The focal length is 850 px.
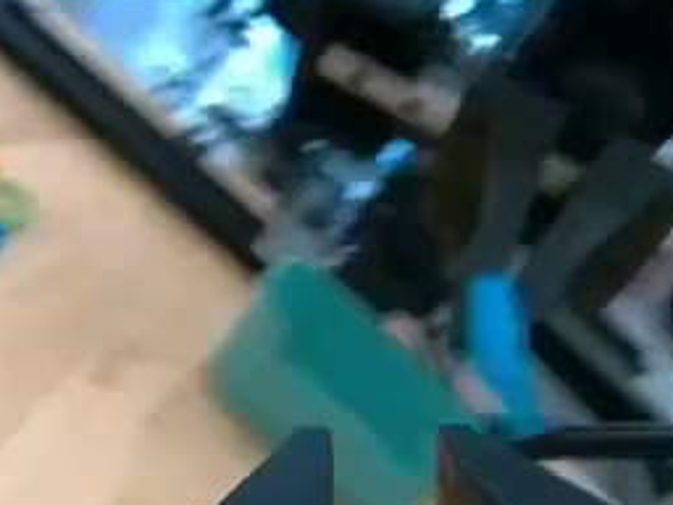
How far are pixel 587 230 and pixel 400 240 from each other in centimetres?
35.4

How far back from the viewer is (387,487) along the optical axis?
17.14 inches

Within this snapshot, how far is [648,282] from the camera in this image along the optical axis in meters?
0.285

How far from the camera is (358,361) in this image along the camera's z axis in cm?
51.2

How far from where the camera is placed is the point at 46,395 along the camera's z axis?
35.0 cm

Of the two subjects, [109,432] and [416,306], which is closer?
[109,432]

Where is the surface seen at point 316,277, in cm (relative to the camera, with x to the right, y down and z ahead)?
(-1.2, 1.5, 50.0)

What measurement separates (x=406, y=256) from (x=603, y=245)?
0.350 m

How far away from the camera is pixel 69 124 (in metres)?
0.581

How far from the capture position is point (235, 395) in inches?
17.40

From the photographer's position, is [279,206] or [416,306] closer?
[416,306]

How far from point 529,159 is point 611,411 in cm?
76.2

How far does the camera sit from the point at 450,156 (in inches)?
10.61

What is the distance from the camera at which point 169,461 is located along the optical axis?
0.375m

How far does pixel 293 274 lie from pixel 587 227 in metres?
0.273

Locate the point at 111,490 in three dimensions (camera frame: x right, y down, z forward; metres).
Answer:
(-0.091, 0.096, 0.334)

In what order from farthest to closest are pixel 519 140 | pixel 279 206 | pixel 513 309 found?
pixel 279 206 → pixel 519 140 → pixel 513 309

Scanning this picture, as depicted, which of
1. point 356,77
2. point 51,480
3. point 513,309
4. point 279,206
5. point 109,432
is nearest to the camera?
point 513,309

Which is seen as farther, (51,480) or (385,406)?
(385,406)

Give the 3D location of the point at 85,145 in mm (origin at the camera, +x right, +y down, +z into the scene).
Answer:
(-170, -71, 577)

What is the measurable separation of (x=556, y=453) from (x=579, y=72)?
40.8 centimetres

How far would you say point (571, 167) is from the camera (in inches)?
10.64

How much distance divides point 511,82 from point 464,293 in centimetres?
7.1
